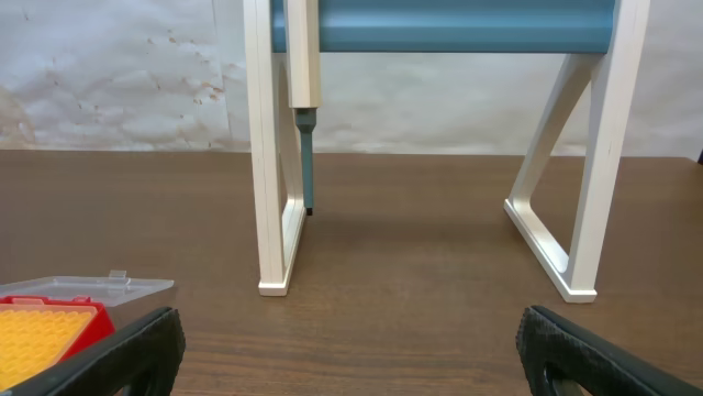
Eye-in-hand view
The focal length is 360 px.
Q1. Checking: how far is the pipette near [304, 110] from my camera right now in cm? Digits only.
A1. 27.0

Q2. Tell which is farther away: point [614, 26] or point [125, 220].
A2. point [125, 220]

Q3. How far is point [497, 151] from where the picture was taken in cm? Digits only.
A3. 61.3

